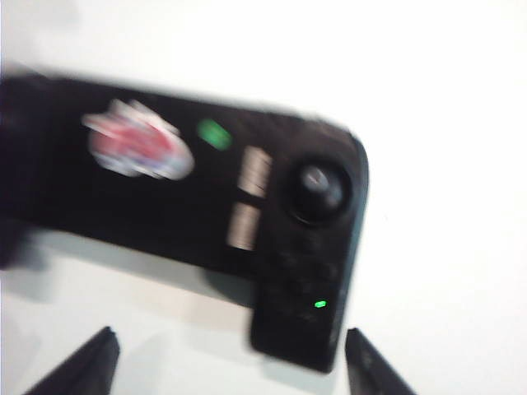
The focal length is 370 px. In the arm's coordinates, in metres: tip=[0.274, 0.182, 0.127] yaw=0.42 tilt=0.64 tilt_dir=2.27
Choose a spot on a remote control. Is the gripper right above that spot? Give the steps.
Remote control: pixel (249, 193)
Going straight down, the gripper lands at: (280, 292)
Error right in the picture ≈ -0.018 m
Error up in the picture ≈ 0.043 m
Picture right, in the arm's axes = (cos(yaw), sin(yaw)) = (cos(0.42), sin(0.42)) = (0.913, 0.408)
Picture up, in the arm's axes = (-sin(yaw), cos(yaw)) = (-0.408, 0.913)
Move = error right × picture right + error up × picture up = -0.018 × (0.913, 0.408) + 0.043 × (-0.408, 0.913) = (-0.034, 0.032) m
New position = tip + move = (0.274, 0.182) + (-0.034, 0.032) = (0.240, 0.214) m
Length of the move = √((-0.034)² + 0.032²) = 0.047 m
Lined up (within 0.02 m)? 0.047 ≥ 0.02, so no
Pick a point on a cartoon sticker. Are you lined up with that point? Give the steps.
Cartoon sticker: pixel (132, 143)
Going straight down, the gripper lands at: (280, 292)
Error right in the picture ≈ -0.081 m
Error up in the picture ≈ 0.069 m
Picture right, in the arm's axes = (cos(yaw), sin(yaw)) = (cos(0.42), sin(0.42)) = (0.913, 0.408)
Picture up, in the arm's axes = (-sin(yaw), cos(yaw)) = (-0.408, 0.913)
Move = error right × picture right + error up × picture up = -0.081 × (0.913, 0.408) + 0.069 × (-0.408, 0.913) = (-0.102, 0.030) m
New position = tip + move = (0.274, 0.182) + (-0.102, 0.030) = (0.172, 0.212) m
Length of the move = √((-0.102)² + 0.030²) = 0.106 m
Lined up (within 0.02 m)? 0.106 ≥ 0.02, so no
